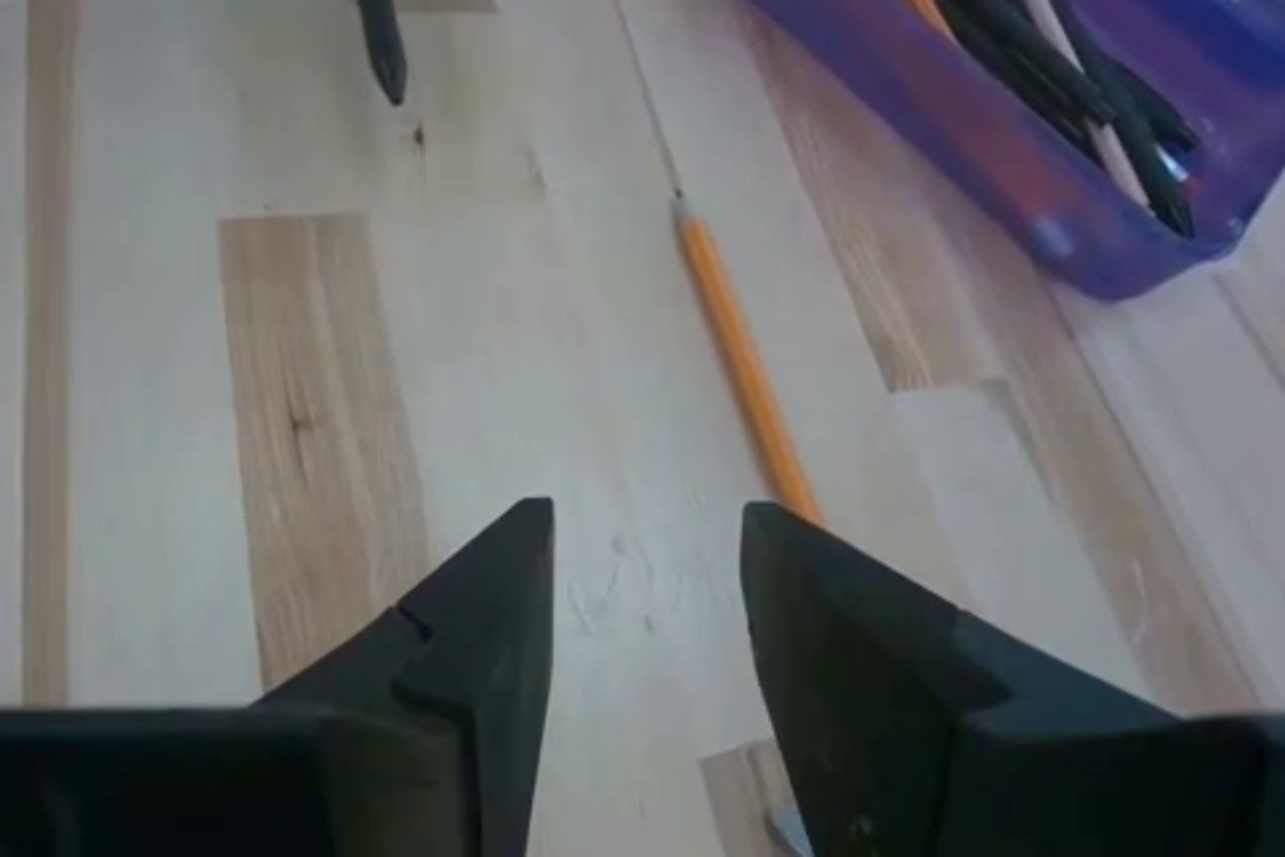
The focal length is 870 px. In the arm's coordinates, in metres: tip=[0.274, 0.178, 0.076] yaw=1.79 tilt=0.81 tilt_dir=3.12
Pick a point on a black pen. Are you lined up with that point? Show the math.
Black pen: at (387, 54)
Spot straight below the gripper: (510, 637)
Error right in the image ≈ -0.042 m
Error up in the image ≈ 0.165 m
Image right, in the arm's axes = (cos(yaw), sin(yaw)) = (cos(1.79), sin(1.79)) = (-0.217, 0.976)
Image up, in the arm's axes = (-sin(yaw), cos(yaw)) = (-0.976, -0.217)
Move = error right × image right + error up × image up = -0.042 × (-0.217, 0.976) + 0.165 × (-0.976, -0.217) = (-0.152, -0.077) m
Target = tip + move = (0.274, 0.178) + (-0.152, -0.077) = (0.122, 0.101) m
Distance to move = √((-0.152)² + (-0.077)²) = 0.170 m
Lined up (within 0.02 m)? 0.170 ≥ 0.02, so no
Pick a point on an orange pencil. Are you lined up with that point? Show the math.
Orange pencil: at (788, 480)
Spot straight below the gripper: (510, 637)
Error right in the image ≈ 0.073 m
Error up in the image ≈ 0.043 m
Image right, in the arm's axes = (cos(yaw), sin(yaw)) = (cos(1.79), sin(1.79)) = (-0.217, 0.976)
Image up, in the arm's axes = (-sin(yaw), cos(yaw)) = (-0.976, -0.217)
Move = error right × image right + error up × image up = 0.073 × (-0.217, 0.976) + 0.043 × (-0.976, -0.217) = (-0.058, 0.062) m
Target = tip + move = (0.274, 0.178) + (-0.058, 0.062) = (0.216, 0.240) m
Distance to move = √((-0.058)² + 0.062²) = 0.085 m
Lined up (within 0.02 m)? 0.085 ≥ 0.02, so no
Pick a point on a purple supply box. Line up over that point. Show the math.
Purple supply box: at (1214, 3)
Spot straight below the gripper: (510, 637)
Error right in the image ≈ 0.258 m
Error up in the image ≈ 0.239 m
Image right, in the arm's axes = (cos(yaw), sin(yaw)) = (cos(1.79), sin(1.79)) = (-0.217, 0.976)
Image up, in the arm's axes = (-sin(yaw), cos(yaw)) = (-0.976, -0.217)
Move = error right × image right + error up × image up = 0.258 × (-0.217, 0.976) + 0.239 × (-0.976, -0.217) = (-0.289, 0.200) m
Target = tip + move = (0.274, 0.178) + (-0.289, 0.200) = (-0.015, 0.378) m
Distance to move = √((-0.289)² + 0.200²) = 0.351 m
Lined up to begin with (within 0.02 m)? 0.351 ≥ 0.02, so no
